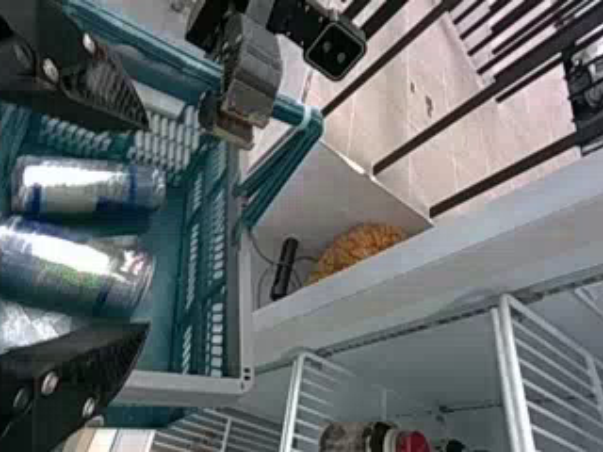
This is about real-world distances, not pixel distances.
Q1. Between the spot at pixel <404, 255> and the spot at pixel <466, 170>, how far is it?
A1. ~62.1 inches.

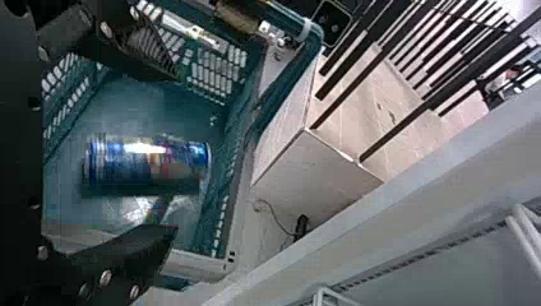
Q2. Between the spot at pixel <262, 286> and the spot at pixel <448, 153>, how far is it?
A2. ~14.8 inches.

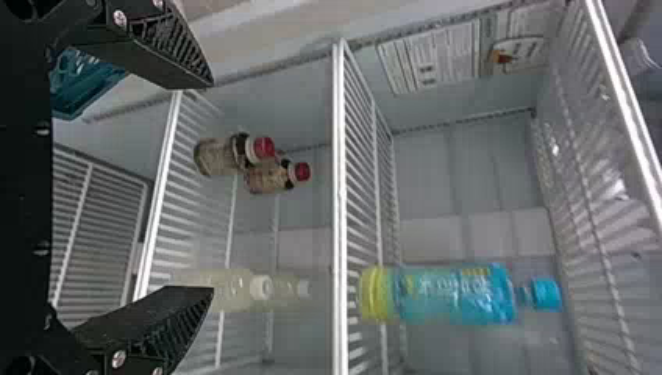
Q3. Between the spot at pixel <377, 71> and the spot at pixel <74, 282>, how far is it?
A3. ~32.2 inches.

